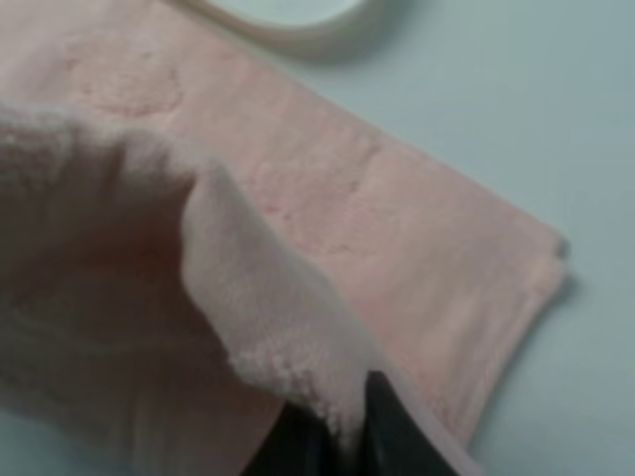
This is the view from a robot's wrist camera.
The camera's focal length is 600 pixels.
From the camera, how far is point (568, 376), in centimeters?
Estimated at 20.3 centimetres.
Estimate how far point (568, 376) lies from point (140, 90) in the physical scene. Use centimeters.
That's roughly 17.8 centimetres.
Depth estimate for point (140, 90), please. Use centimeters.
Its depth is about 21.9 centimetres.
